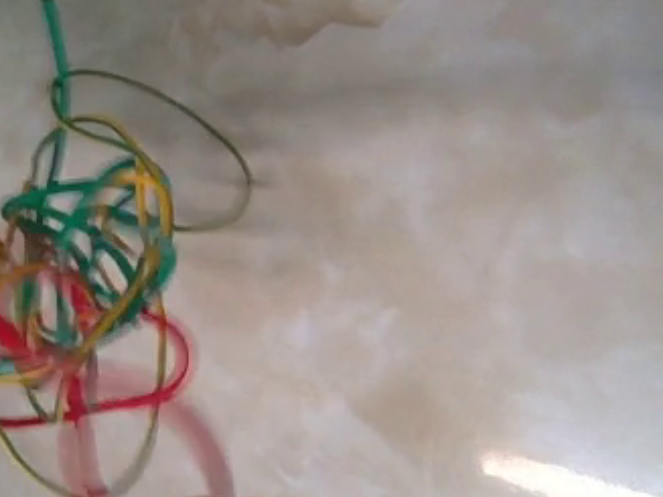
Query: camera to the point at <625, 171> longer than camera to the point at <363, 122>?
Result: no
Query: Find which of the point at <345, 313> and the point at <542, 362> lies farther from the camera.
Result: point at <345, 313>
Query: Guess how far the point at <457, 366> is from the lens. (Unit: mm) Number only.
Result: 201
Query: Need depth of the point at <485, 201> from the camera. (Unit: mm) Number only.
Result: 191
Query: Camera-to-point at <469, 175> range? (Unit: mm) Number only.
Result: 193
